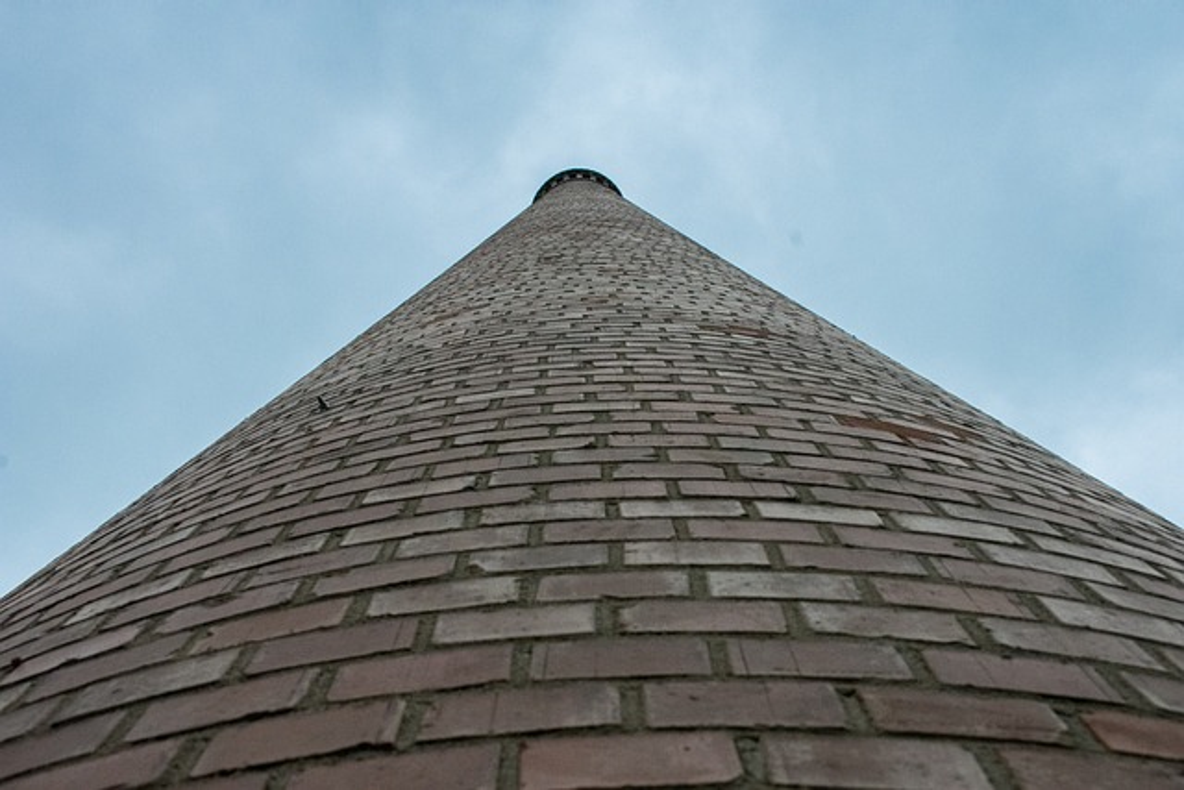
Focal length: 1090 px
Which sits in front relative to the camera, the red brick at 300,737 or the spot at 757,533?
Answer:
red brick at 300,737
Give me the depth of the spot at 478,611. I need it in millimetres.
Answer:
1256
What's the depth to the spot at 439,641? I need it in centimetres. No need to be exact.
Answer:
123
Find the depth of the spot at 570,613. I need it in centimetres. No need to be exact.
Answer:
125
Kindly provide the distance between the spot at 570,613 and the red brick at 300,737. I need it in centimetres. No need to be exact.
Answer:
32
